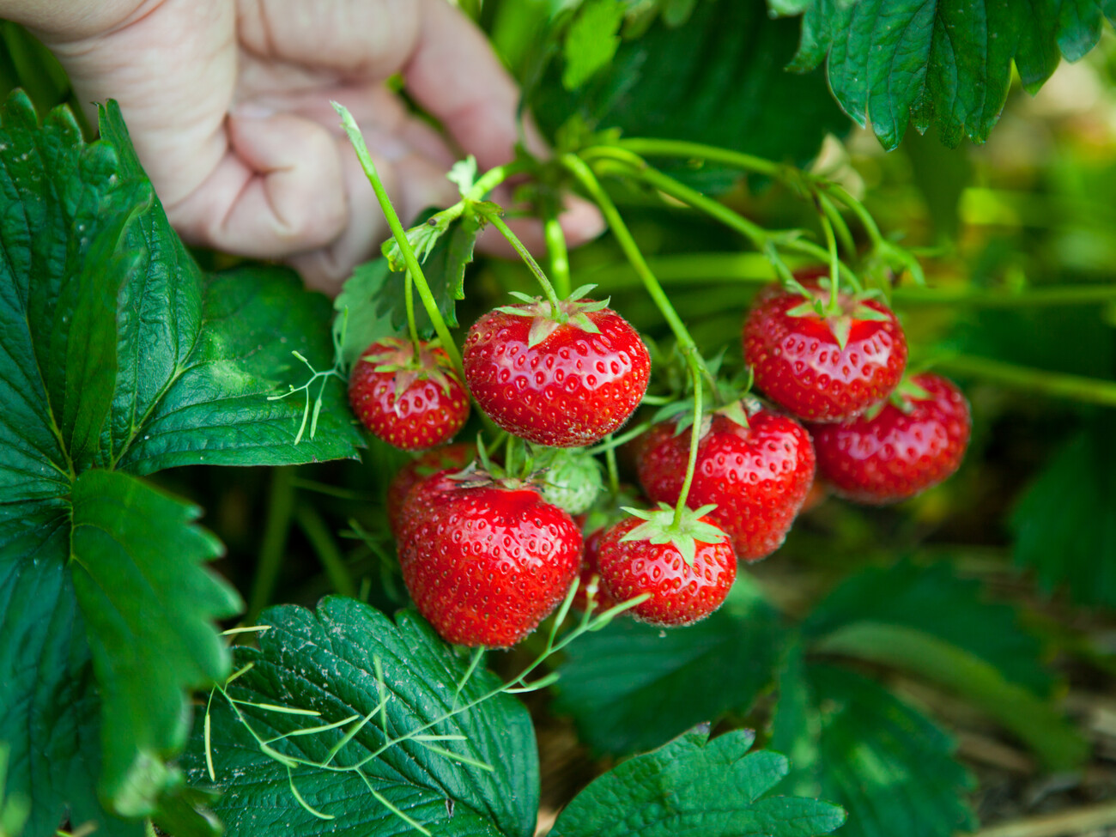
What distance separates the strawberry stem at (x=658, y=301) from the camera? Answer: About 21.4 centimeters.
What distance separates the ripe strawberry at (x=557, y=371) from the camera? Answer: About 19.5 centimeters.
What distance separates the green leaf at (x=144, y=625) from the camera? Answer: About 18.0 centimeters.
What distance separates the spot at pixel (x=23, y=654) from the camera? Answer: About 19.3 centimeters.
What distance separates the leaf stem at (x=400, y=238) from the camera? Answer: About 19.7 centimeters.
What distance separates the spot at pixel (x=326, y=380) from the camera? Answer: About 22.9 centimeters.
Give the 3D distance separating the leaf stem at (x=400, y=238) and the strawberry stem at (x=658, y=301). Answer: About 4.7 centimeters.
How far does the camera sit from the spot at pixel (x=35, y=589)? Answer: About 19.6 centimeters.
